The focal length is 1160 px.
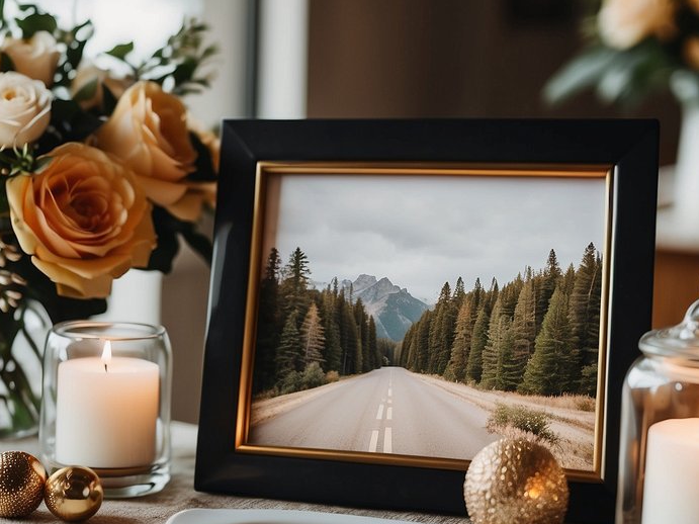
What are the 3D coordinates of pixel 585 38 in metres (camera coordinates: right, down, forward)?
(0.74, -0.70, 3.73)

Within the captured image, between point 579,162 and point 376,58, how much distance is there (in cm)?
184

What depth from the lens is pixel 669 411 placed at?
766mm

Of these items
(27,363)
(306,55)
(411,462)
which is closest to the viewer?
(411,462)

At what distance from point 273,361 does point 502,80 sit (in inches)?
101

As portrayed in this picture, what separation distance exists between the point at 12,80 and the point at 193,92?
23 cm

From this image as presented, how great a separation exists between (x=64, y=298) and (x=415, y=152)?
35 cm

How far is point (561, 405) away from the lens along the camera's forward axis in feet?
2.87

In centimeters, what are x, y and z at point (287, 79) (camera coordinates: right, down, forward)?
(-13, -38, 246)

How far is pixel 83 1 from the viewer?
2.28m

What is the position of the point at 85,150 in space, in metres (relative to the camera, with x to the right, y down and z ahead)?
(-0.21, -0.09, 0.94)

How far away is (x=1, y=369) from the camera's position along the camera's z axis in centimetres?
110

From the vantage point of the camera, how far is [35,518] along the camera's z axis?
33.7 inches

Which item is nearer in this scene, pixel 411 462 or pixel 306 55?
pixel 411 462

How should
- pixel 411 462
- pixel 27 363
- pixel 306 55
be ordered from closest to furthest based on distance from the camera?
pixel 411 462, pixel 27 363, pixel 306 55

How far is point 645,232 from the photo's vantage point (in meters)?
0.87

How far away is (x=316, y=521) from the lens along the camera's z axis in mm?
831

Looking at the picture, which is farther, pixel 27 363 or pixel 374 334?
pixel 27 363

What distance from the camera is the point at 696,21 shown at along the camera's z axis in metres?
2.32

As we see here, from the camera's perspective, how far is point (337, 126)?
94cm

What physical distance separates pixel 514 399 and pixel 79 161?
39cm

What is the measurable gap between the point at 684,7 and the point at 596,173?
1.56m

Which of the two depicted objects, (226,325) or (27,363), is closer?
(226,325)
